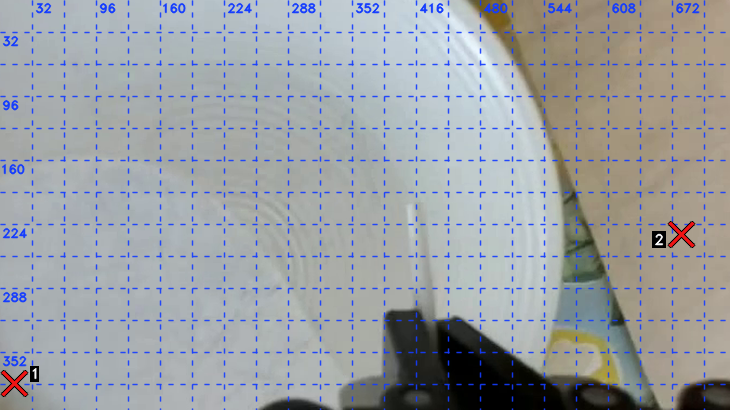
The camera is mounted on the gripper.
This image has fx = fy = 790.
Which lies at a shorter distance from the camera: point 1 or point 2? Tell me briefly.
Of point 2 and point 1, the one nearer the lens is point 1.
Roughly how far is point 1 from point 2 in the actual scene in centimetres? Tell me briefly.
The 3D distance between point 1 and point 2 comes to 124.8 cm.
